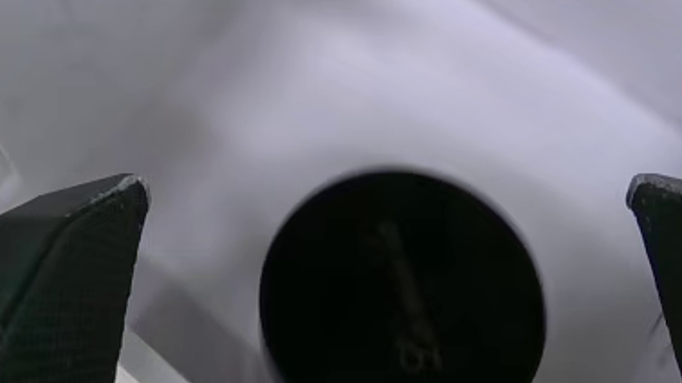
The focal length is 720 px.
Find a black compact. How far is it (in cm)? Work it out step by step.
Position in the image: (399, 308)
Opposite edges: (260, 310), (543, 310)
Size in pixels = 543 − 260 = 283 px
Physical size ≈ 4.9 cm
Depth = focal length × physical size ÷ size in pixels = 720 × 4.9 ÷ 283 = 12.5 cm
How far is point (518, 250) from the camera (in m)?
0.129
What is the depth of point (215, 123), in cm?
17.7
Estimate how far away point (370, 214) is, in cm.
12.9
